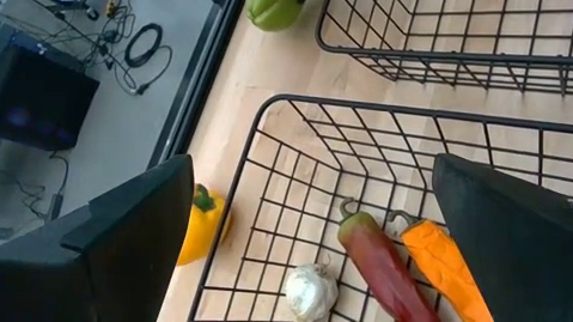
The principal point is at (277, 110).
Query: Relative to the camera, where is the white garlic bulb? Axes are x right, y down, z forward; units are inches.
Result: (1.1, 6.0, 12.8)
